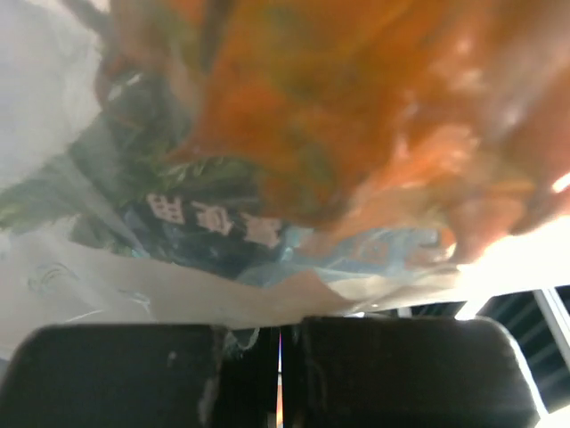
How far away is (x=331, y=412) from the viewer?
0.030 metres

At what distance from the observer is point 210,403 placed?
0.101 feet

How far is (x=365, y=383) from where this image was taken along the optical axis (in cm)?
3.1

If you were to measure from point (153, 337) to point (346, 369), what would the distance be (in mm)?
18

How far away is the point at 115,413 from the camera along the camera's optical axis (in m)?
0.029

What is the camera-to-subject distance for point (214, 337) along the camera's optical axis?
0.034 meters

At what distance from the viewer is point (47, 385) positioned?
3.0 centimetres

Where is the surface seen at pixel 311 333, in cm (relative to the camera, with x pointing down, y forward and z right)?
(1.1, 3.4, 0.2)

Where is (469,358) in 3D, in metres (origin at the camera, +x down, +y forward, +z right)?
(0.013, 0.032, 0.017)

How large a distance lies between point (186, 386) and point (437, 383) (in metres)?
0.022

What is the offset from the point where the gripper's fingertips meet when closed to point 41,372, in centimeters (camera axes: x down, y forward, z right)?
(-0.4, -11.8, -1.9)

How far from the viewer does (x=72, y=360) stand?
0.104 feet

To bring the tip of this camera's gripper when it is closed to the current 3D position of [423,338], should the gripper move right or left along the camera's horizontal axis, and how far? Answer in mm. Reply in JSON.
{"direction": "right", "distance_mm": 17}

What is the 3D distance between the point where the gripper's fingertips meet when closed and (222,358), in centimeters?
11.4

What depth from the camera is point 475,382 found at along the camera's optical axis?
3.1cm

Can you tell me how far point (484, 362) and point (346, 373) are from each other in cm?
1.3

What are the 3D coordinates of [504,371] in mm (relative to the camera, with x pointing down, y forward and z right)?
(14, 31, 20)

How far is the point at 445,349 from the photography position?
0.032 meters
